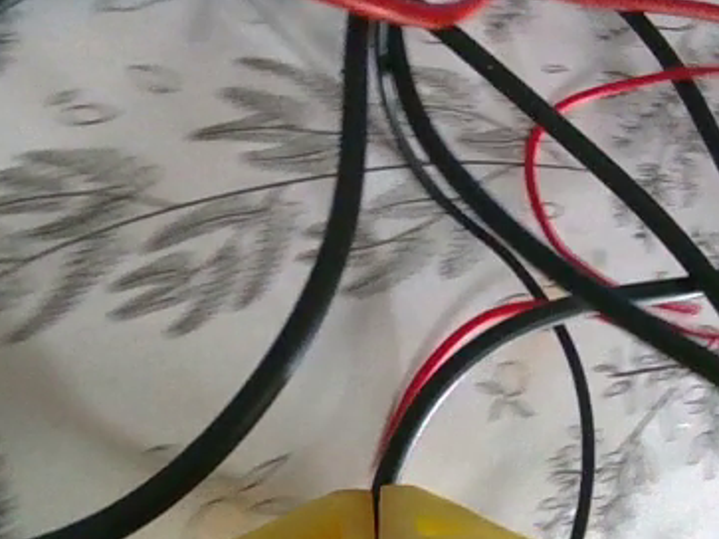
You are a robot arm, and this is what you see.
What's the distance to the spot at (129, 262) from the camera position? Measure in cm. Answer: The spot at (129, 262) sits about 9.5 cm away.
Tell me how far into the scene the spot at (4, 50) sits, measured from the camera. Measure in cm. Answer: Roughly 9.1 cm.
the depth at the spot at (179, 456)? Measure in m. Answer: Around 0.095 m.
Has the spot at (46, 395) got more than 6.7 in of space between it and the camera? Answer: no
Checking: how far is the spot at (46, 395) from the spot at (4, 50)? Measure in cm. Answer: Close to 4.1 cm.
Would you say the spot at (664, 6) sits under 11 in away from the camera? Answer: yes
